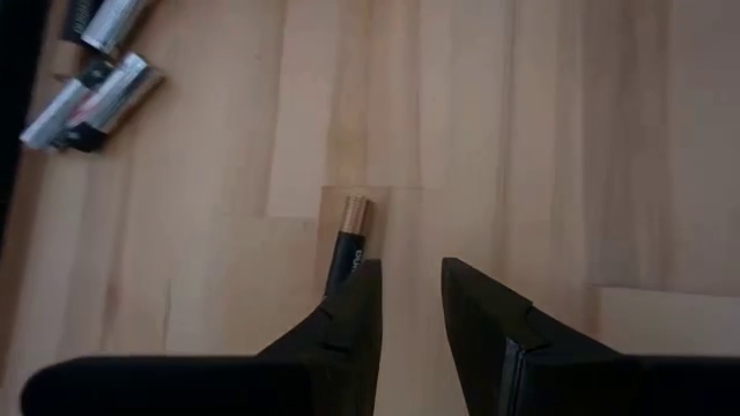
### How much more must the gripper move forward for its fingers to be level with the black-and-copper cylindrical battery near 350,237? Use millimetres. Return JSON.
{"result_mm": 23}

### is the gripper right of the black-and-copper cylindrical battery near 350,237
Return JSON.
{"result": true}

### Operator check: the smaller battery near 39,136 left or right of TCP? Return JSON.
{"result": "left"}

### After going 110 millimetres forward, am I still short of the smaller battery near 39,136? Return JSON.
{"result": false}

